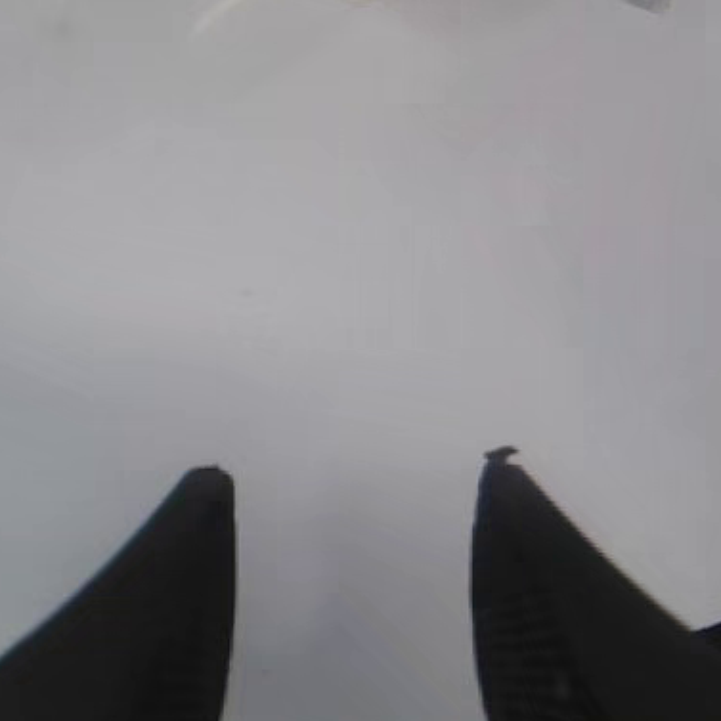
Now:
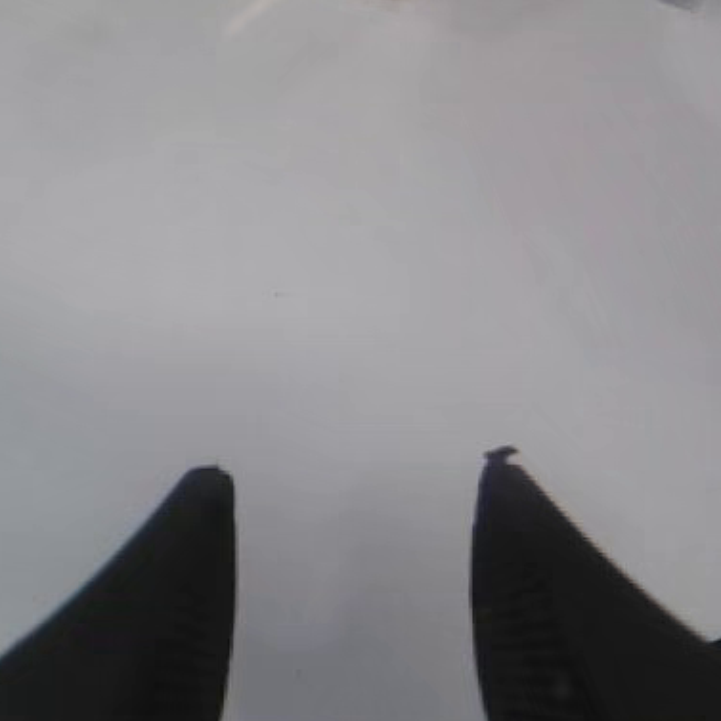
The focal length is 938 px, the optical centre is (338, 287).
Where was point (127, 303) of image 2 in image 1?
[95, 300]
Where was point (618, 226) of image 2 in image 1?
[587, 226]
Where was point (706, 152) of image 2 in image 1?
[674, 152]
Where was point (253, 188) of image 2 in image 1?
[223, 186]
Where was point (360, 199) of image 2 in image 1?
[331, 198]
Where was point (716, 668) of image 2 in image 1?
on the gripper
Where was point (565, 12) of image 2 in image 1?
[535, 13]
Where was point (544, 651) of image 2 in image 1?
on the gripper
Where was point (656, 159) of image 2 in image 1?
[625, 160]
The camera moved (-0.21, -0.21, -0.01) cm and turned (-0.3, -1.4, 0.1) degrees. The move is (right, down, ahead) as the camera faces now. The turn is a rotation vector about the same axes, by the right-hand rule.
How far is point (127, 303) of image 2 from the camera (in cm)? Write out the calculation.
In image 1: (95, 300)
Lens distortion: small
Corrected for the turn = (95, 300) rotated by (0.3, 1.4, -0.1) degrees = (119, 295)
Disparity in x = 119 − 127 = -8 px, too small to triangulate
Depth ≈ 31.1 cm
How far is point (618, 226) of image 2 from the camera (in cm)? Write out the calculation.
In image 1: (587, 226)
Lens distortion: small
Corrected for the turn = (587, 226) rotated by (0.3, 1.4, -0.1) degrees = (612, 220)
Disparity in x = 612 − 618 = -6 px, too small to triangulate
Depth ≈ 33.4 cm
